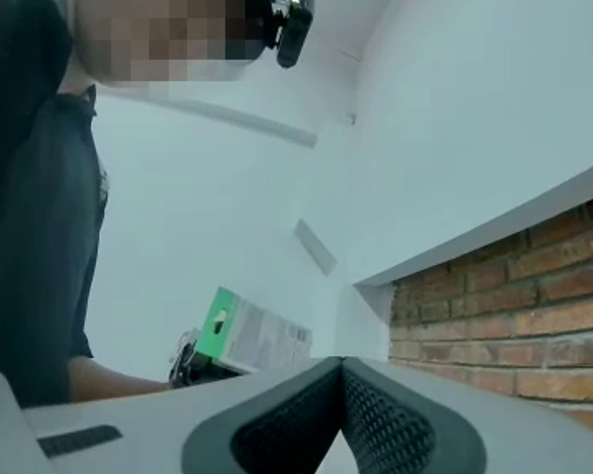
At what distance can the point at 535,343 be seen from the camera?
305 mm

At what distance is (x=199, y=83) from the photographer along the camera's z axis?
1.190m

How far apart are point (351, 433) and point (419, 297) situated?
2.344 feet

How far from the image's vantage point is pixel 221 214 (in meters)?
1.042

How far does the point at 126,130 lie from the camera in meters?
1.085

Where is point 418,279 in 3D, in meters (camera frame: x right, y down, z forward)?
(0.386, 0.138, 0.727)

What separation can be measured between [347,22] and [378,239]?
67.47 inches

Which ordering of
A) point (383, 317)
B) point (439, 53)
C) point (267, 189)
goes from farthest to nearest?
point (267, 189), point (383, 317), point (439, 53)

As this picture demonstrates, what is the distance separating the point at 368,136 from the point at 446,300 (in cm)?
79.6

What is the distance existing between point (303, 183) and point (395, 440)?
1114 millimetres

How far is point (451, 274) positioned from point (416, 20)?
1.070m

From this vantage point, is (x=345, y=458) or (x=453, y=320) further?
(x=345, y=458)

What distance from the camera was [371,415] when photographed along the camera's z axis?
0.256 feet

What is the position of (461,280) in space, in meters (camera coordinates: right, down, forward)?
(0.418, 0.115, 0.543)

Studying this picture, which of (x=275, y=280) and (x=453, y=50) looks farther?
(x=275, y=280)

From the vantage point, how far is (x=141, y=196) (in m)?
0.999

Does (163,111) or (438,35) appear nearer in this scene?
(438,35)

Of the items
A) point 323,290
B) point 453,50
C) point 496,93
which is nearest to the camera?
point 496,93

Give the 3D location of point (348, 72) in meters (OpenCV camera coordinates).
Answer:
(0.319, -1.141, 1.512)

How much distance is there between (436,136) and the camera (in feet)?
1.784

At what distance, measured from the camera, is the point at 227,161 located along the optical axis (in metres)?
1.134

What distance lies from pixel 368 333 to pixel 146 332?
0.792m

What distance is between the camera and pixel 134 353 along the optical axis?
0.797 meters
